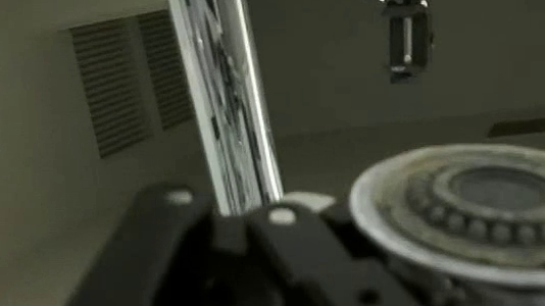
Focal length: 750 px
what depth is the spout @ (506, 208) at
Answer:
0.12 metres
What distance is there between the spot at (466, 8) and the spout @ (506, 208)?
Answer:
6.77 metres
Give an estimate of the distance between the spot at (229, 239) and the spot at (14, 246).
Answer:
6.20 metres
Depth to the spot at (229, 239), please.
Answer:
0.12 metres
Tell me the distance from the viewpoint to the spot at (14, 246).
Answer:
5.96 metres
